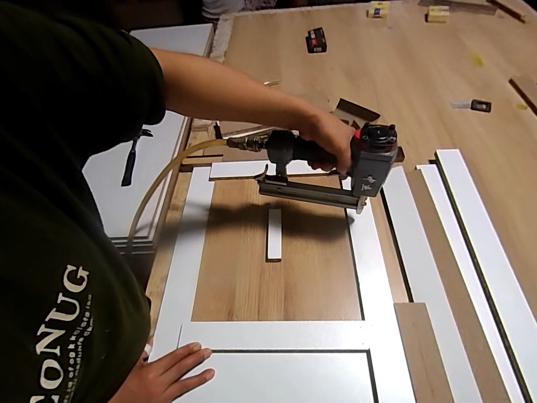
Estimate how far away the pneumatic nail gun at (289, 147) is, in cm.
49.4
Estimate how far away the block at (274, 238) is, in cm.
56.4
